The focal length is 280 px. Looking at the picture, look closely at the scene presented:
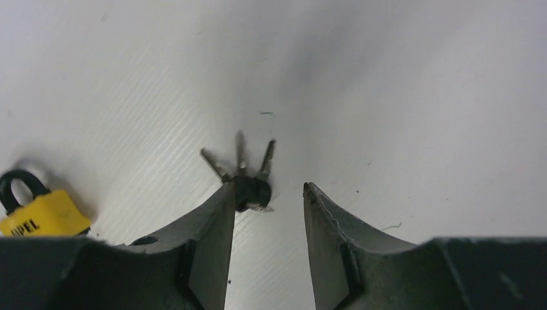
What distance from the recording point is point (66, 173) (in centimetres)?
20.5

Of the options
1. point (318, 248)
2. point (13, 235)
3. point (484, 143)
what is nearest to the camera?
point (318, 248)

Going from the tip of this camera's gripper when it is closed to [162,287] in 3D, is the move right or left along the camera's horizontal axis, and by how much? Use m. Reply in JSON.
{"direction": "left", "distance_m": 0.020}

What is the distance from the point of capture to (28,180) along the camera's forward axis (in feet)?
0.630

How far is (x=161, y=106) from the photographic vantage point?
0.196 metres

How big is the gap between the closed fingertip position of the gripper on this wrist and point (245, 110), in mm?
72

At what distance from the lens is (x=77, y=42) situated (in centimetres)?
18.4

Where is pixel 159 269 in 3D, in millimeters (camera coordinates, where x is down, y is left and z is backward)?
(20, 20, -49)

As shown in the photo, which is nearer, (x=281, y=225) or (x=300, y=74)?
(x=300, y=74)

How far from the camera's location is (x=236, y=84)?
0.195 metres

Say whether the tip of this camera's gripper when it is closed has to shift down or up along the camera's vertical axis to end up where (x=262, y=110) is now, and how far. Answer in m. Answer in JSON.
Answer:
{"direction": "up", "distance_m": 0.049}

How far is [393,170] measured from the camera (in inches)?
8.44

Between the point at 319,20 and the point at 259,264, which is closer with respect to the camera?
the point at 319,20

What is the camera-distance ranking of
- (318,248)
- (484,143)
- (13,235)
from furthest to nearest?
(484,143) > (13,235) > (318,248)

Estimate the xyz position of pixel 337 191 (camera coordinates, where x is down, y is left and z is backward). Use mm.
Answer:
(27, -51, -217)

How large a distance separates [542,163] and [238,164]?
23.9cm

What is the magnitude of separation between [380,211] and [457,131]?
8.4 centimetres

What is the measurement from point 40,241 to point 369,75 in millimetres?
202

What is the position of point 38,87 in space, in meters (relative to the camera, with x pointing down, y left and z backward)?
(-0.047, 0.161, -0.190)

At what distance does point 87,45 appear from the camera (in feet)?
0.607

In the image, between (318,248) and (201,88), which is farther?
(201,88)

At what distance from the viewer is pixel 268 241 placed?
0.224 metres

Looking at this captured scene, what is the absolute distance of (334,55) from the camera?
193mm

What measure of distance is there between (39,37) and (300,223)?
0.224 metres

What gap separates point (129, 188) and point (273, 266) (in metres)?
0.129

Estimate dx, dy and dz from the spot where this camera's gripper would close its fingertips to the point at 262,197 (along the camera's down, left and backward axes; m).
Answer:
(0.014, 0.005, -0.058)

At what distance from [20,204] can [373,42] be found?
0.283 metres
